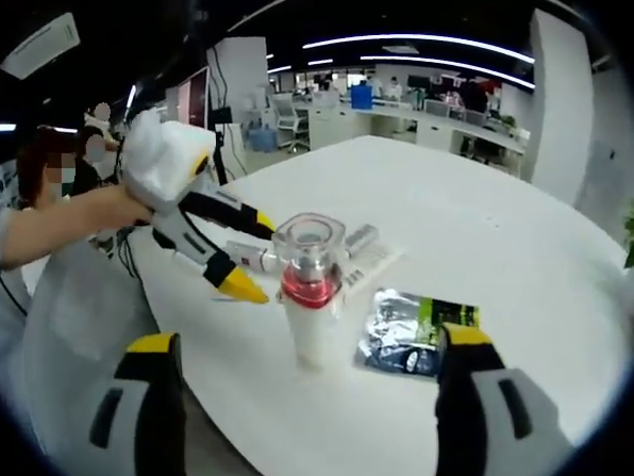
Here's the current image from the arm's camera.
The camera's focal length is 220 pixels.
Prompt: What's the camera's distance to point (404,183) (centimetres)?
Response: approx. 57 centimetres

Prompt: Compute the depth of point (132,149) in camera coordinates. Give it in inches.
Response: approx. 5 inches

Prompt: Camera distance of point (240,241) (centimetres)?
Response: approx. 40 centimetres

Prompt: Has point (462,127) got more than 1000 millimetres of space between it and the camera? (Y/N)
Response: Y

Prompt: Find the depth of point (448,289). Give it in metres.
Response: approx. 0.28 metres

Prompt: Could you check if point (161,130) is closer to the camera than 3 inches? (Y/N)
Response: N

